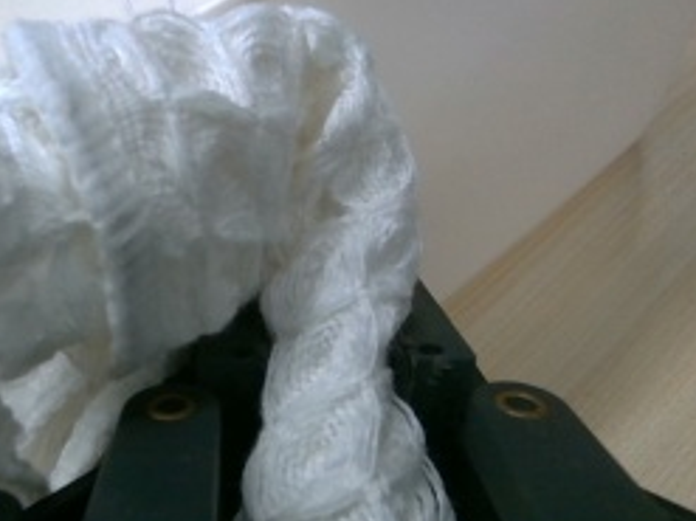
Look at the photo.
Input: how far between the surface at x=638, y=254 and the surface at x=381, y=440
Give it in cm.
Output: approx. 17.6 centimeters
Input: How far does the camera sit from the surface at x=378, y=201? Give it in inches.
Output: approx. 3.1 inches
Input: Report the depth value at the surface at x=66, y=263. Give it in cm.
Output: approx. 6.1 centimeters
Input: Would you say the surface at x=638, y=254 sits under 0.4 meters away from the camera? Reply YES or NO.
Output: YES
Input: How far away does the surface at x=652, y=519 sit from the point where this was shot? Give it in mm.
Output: approx. 60 millimeters
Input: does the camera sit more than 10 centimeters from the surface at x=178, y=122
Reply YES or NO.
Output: NO
